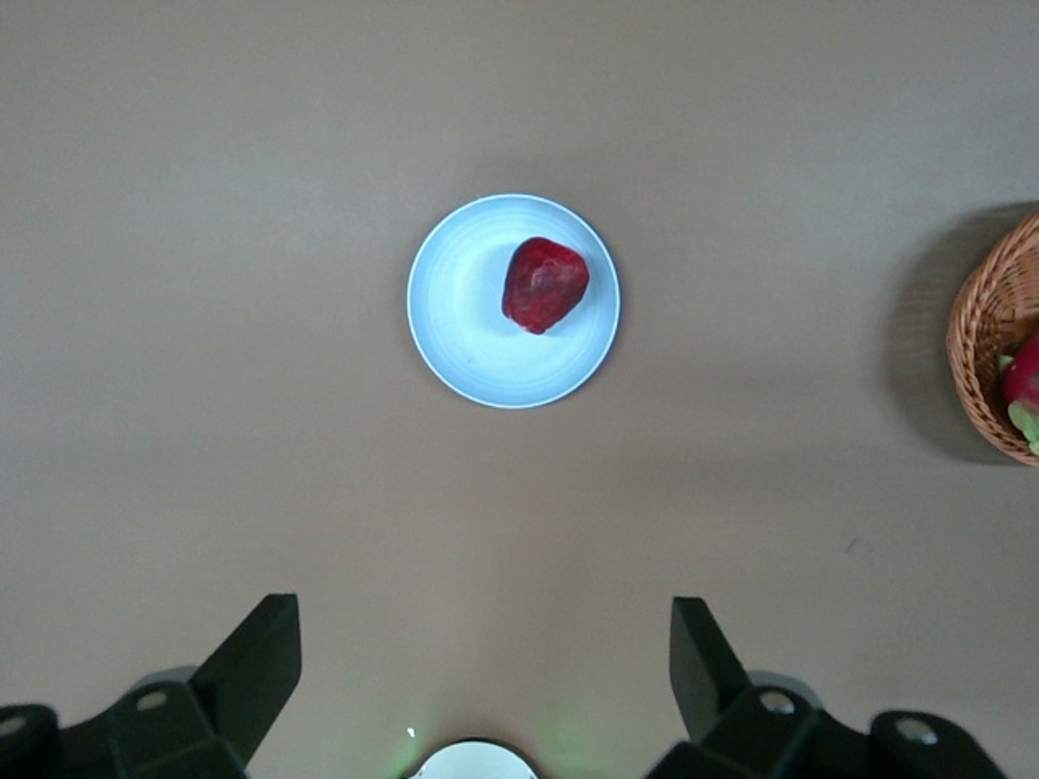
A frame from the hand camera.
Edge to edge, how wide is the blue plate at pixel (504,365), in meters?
0.198 meters
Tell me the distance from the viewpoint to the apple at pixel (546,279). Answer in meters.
0.515 meters
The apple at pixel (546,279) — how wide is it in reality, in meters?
0.065 meters
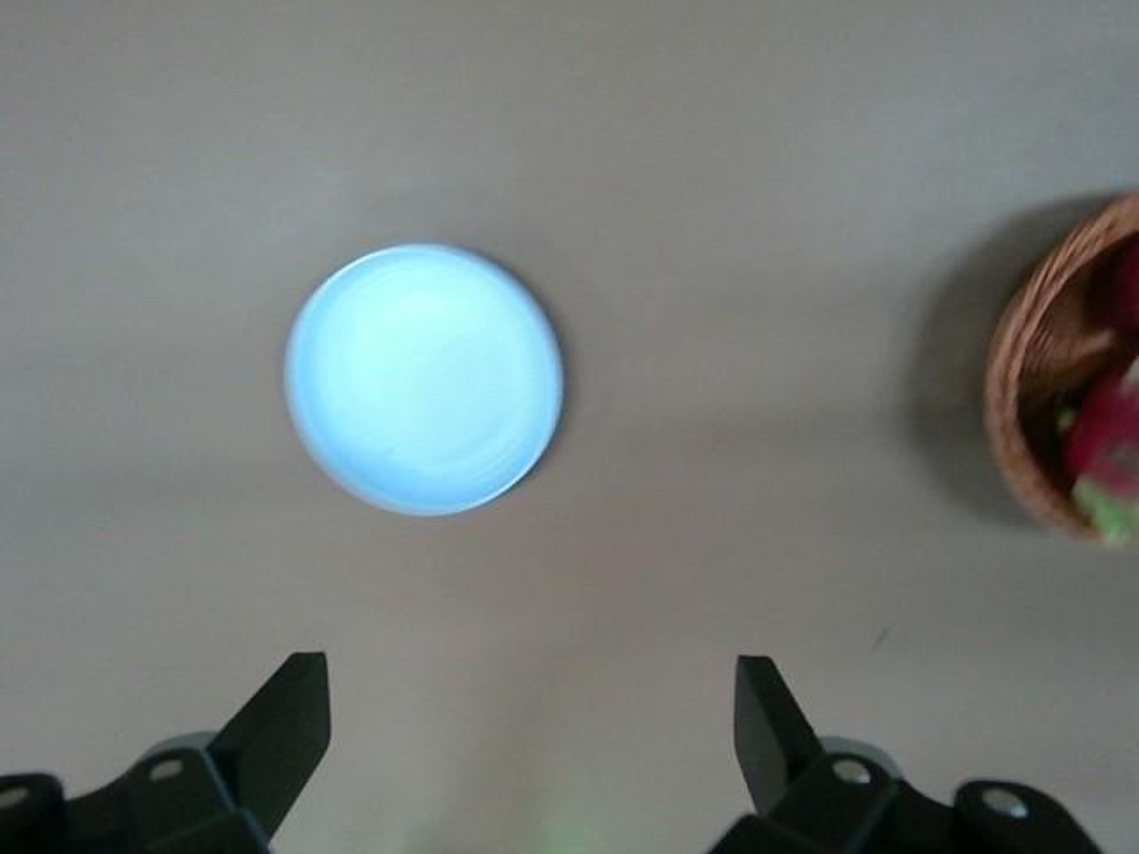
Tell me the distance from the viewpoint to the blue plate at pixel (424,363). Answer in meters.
0.521 meters
